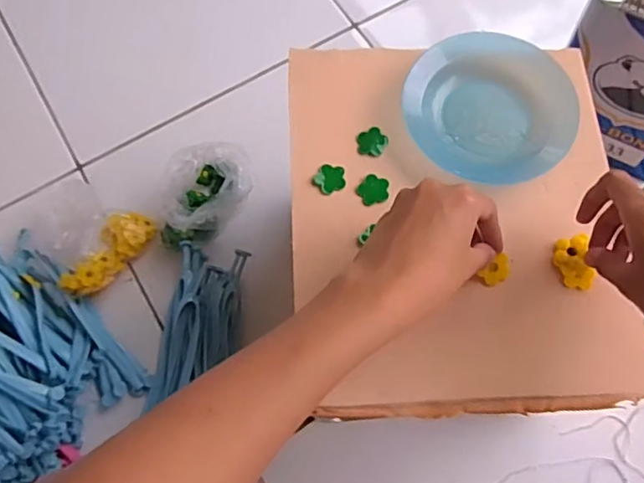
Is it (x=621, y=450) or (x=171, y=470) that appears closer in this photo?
(x=171, y=470)

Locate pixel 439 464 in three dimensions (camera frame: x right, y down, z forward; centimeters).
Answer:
(11.6, 21.7, 58.7)

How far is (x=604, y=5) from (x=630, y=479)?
1.488 ft

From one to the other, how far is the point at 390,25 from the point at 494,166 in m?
0.63

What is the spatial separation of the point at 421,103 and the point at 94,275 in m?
0.40

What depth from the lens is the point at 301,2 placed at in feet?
3.81

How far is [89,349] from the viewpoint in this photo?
0.63m

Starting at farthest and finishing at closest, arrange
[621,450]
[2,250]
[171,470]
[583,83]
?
[2,250]
[621,450]
[583,83]
[171,470]

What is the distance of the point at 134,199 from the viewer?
738 mm

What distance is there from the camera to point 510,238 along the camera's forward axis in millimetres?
419

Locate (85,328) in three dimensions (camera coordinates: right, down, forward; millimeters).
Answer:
(-242, 88, 640)

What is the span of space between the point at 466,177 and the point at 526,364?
135mm

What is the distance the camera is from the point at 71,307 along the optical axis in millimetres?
643

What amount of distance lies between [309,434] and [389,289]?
0.34m

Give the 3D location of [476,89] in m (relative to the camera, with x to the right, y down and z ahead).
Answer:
(0.122, -0.120, 0.442)

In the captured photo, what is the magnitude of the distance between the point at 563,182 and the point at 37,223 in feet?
1.79

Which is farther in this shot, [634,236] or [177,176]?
[177,176]

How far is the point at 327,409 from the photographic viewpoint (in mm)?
378

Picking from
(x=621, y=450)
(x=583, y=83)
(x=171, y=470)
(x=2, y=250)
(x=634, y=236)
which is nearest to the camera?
(x=171, y=470)

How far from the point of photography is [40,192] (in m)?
0.70

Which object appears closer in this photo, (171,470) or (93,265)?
(171,470)

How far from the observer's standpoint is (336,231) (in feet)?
1.40

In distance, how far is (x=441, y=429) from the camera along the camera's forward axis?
59.4 centimetres
